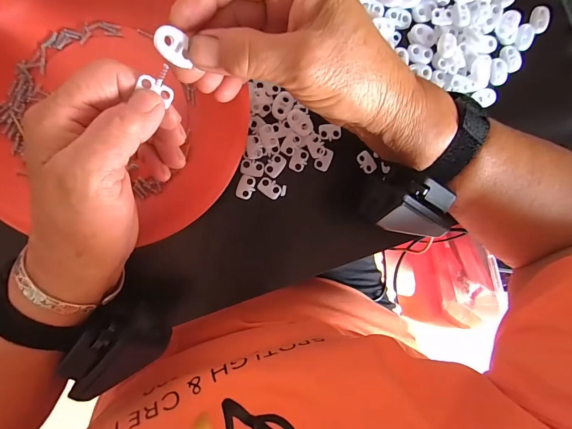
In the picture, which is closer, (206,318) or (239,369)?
(239,369)

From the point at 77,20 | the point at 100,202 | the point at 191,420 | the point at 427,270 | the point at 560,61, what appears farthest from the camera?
the point at 427,270

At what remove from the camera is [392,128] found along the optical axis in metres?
0.198

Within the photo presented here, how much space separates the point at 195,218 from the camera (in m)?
0.242

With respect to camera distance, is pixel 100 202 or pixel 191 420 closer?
pixel 100 202

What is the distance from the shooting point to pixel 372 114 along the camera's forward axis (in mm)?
191

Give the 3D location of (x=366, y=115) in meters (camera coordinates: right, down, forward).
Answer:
(0.045, -0.055, 0.191)

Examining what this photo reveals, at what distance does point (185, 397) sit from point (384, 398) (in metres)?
0.123

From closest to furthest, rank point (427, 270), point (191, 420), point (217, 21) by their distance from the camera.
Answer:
1. point (217, 21)
2. point (191, 420)
3. point (427, 270)

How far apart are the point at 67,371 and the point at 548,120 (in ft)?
1.483

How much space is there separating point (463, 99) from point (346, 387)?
187 mm

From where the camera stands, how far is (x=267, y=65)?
16.7 centimetres

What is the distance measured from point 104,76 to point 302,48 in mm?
97

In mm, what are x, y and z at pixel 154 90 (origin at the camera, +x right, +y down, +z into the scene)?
(-69, -65, 179)

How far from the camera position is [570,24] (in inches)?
12.01

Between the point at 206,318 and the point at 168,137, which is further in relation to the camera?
the point at 206,318

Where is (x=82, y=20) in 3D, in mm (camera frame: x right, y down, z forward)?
(-148, -142, 250)

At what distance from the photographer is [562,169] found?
8.80 inches

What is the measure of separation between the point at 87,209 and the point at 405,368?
197mm

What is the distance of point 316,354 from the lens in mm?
221

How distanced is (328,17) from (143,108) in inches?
3.95

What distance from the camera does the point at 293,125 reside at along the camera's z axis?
272mm

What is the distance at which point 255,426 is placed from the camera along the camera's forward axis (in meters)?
0.192
